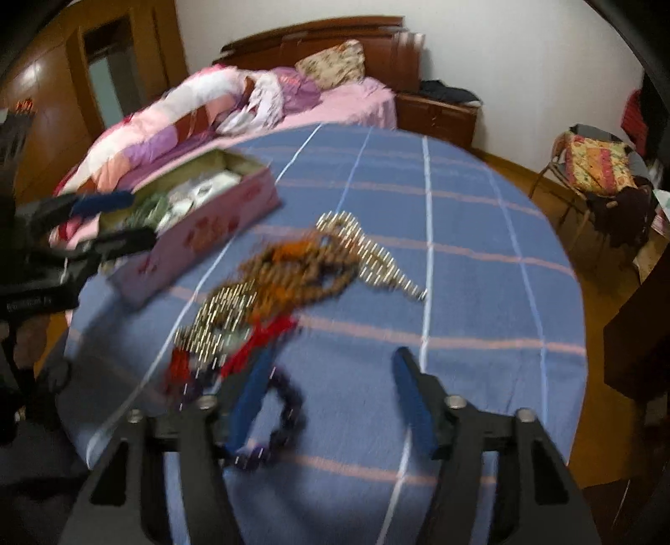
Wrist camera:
Of the pink bed at (344, 105) and the spot at (462, 410), which sits deeper in the scene? Tell me briefly. -> The pink bed at (344, 105).
From the camera's point of view, how much farther is the spot at (434, 107) than the spot at (371, 333) in cm? Answer in a sentence. -> My estimate is 102.8 centimetres.
What is the true 3D distance from the pink bed at (344, 105) to the spot at (168, 404) in cm? Tell me briefly. -> Just about 140.3 centimetres.
Who's farther from the camera here, the spot at (302, 92) or the spot at (168, 404)? Answer in a sentence. -> The spot at (302, 92) sits farther back.
